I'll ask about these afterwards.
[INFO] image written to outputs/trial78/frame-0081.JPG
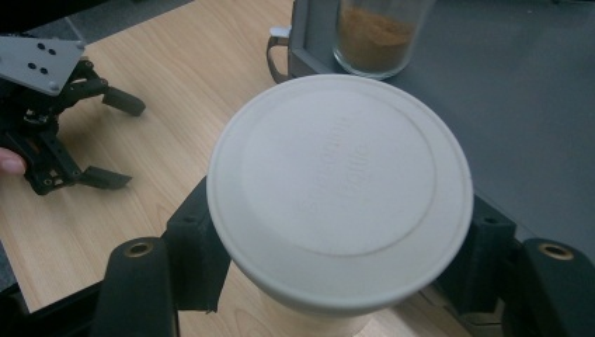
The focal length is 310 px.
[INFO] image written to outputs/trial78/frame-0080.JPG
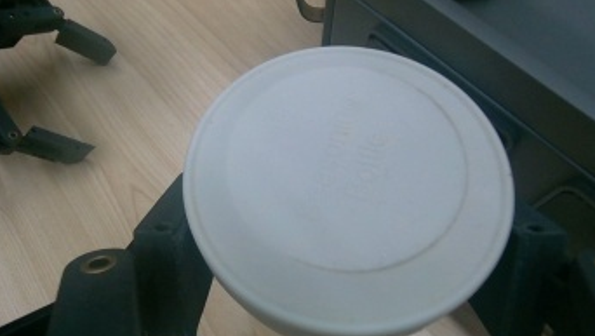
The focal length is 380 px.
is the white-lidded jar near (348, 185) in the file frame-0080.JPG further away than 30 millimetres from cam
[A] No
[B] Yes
[B]
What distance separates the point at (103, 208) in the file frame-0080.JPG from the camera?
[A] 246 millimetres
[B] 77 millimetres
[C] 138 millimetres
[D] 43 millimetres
[A]
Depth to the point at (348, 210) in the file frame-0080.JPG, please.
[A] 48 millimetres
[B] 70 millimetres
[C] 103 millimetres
[B]
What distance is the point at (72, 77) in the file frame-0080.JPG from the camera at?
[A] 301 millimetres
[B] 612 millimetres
[A]
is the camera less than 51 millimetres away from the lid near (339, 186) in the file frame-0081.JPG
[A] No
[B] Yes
[A]
